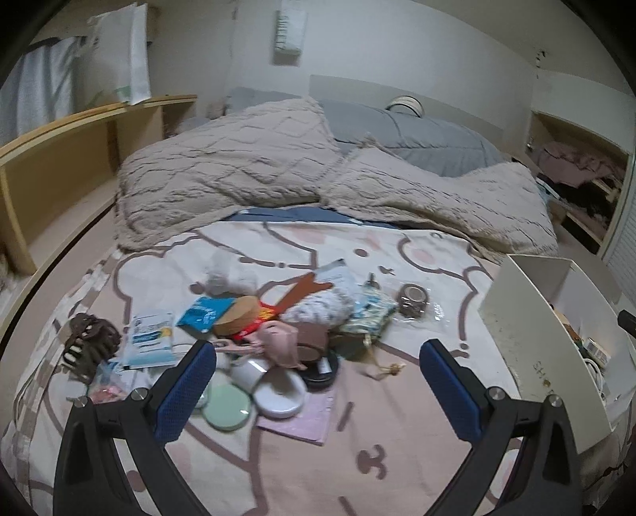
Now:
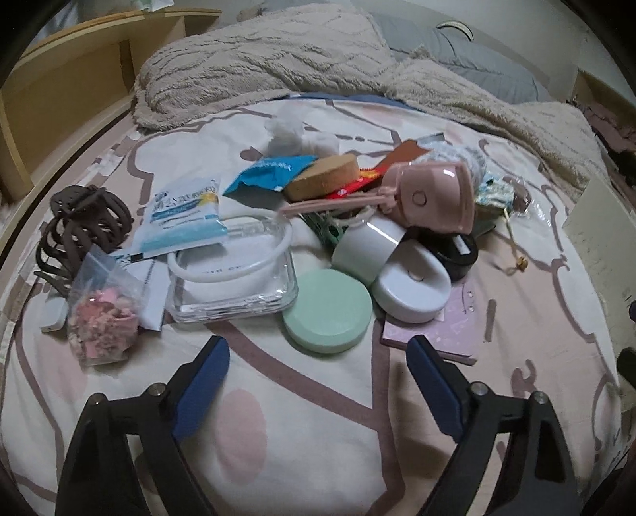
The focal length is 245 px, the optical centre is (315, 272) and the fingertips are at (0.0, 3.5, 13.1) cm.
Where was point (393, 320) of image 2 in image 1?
[265, 415]
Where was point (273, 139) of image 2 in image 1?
[209, 281]
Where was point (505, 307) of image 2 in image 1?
[363, 406]
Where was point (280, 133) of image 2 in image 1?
[213, 277]
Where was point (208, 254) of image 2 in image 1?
[166, 371]
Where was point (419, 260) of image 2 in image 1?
[285, 380]
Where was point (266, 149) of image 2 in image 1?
[206, 286]
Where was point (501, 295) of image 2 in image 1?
[362, 398]
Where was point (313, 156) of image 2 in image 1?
[232, 299]
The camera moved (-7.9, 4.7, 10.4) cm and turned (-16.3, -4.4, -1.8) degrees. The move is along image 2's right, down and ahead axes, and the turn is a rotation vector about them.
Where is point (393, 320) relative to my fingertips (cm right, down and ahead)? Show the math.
Same point in image 1: (265, 415)
Lens distortion: too large to triangulate
Depth ≈ 13.3 cm
Right of the camera ≈ 4.4 cm
Down from the camera ≈ 2.7 cm
From the fingertips = (right, down, depth) − fingertips = (4.4, 2.7, 13.3) − (0.0, 3.5, 13.1) = (4.4, -0.8, 0.2) cm
Between the fingers? maybe
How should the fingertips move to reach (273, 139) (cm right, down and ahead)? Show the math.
Same point in image 1: (209, 281)
Lens distortion: too large to triangulate
Depth ≈ 21.4 cm
Right of the camera ≈ -4.2 cm
Down from the camera ≈ -13.1 cm
From the fingertips = (right, down, depth) − fingertips = (-4.2, -13.1, 21.4) − (0.0, 3.5, 13.1) = (-4.2, -16.6, 8.3) cm
Between the fingers? no
